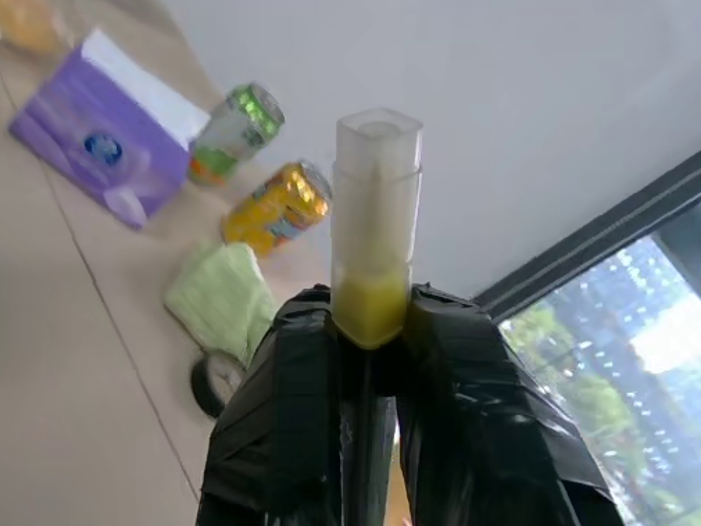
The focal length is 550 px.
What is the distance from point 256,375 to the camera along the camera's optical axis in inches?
2.75

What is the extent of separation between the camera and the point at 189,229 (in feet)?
1.54

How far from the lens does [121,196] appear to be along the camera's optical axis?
382 millimetres

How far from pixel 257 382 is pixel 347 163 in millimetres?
31

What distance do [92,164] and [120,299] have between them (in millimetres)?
97

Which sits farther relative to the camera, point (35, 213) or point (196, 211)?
point (196, 211)

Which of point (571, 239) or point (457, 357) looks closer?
point (457, 357)

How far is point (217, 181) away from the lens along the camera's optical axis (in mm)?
529

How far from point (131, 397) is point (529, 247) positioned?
0.65 meters

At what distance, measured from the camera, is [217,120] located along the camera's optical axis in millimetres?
503

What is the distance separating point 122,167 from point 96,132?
2.9 centimetres

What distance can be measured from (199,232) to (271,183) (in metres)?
0.08

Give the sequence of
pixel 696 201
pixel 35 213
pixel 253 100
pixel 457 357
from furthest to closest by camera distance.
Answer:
pixel 696 201, pixel 253 100, pixel 35 213, pixel 457 357

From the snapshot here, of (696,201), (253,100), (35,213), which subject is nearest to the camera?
(35,213)

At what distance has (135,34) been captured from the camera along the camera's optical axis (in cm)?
62.5

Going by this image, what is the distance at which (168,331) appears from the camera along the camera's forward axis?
374mm

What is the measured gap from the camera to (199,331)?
1.254 feet

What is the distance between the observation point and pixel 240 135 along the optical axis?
50.3 centimetres

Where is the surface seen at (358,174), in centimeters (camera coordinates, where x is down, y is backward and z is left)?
(-1.2, -7.4, -0.1)

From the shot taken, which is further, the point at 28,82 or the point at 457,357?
the point at 28,82

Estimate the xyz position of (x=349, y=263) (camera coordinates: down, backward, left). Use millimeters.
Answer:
(0, -79, 0)

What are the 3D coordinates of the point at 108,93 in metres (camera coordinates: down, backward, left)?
(-0.119, -0.367, 0.169)

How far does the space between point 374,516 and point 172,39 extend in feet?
2.43
